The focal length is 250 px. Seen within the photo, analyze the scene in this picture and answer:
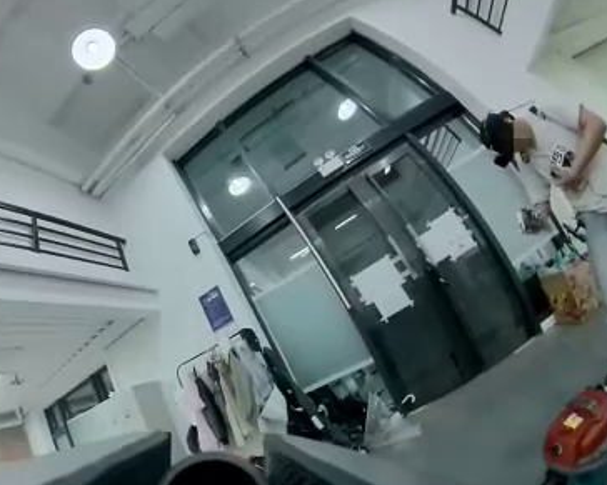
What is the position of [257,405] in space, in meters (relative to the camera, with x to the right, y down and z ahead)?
(-0.322, 1.382, 1.853)

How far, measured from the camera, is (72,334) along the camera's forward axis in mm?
2335

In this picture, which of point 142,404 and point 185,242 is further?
point 185,242

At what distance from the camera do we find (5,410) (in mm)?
2055

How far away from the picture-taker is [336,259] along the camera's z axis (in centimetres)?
290.9

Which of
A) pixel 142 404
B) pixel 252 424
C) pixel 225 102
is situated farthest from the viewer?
pixel 225 102

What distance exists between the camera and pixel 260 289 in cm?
299.5

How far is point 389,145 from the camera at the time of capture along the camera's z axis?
10.415ft

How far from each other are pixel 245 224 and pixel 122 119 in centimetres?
265.7

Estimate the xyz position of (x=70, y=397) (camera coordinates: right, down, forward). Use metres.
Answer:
(-4.588, 2.987, 2.989)

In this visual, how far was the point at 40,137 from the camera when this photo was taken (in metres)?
2.376

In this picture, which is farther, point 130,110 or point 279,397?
point 130,110

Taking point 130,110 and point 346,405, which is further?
point 130,110

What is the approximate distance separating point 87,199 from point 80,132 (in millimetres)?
1061

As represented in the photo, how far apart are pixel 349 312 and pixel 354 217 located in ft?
3.440

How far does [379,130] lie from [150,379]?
4.262 meters

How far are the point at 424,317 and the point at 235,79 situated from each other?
386.3 cm

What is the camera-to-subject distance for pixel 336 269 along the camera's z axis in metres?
2.877

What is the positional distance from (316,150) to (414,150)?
1173mm

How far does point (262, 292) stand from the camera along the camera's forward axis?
297.1 centimetres

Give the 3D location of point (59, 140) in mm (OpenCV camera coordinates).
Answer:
(-3340, -1807, 2648)

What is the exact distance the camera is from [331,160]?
3.195 metres

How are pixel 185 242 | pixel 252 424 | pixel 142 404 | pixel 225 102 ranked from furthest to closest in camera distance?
pixel 225 102 → pixel 185 242 → pixel 142 404 → pixel 252 424
